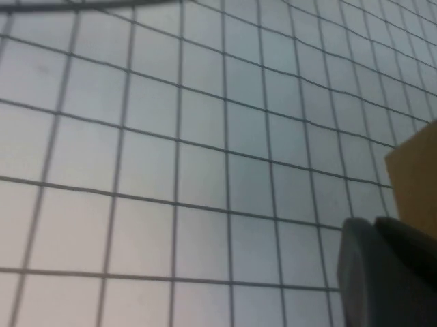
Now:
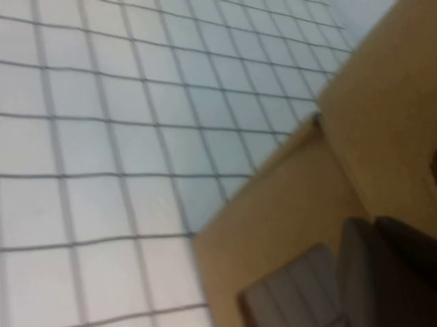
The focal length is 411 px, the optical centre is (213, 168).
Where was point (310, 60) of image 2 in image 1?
out of view
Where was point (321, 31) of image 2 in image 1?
out of view
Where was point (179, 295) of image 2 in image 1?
hidden
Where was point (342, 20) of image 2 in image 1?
out of view
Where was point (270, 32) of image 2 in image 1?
out of view
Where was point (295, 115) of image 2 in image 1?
out of view
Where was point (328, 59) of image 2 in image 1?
out of view
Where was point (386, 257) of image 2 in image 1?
on the gripper
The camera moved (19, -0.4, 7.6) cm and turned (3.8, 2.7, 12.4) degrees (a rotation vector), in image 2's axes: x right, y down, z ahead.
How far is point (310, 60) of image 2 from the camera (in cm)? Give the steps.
Same point in image 1: out of view, so can't triangulate
Estimated depth: about 52.2 cm
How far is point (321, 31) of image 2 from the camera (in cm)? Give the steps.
Same point in image 1: out of view, so can't triangulate
Estimated depth: about 57.7 cm
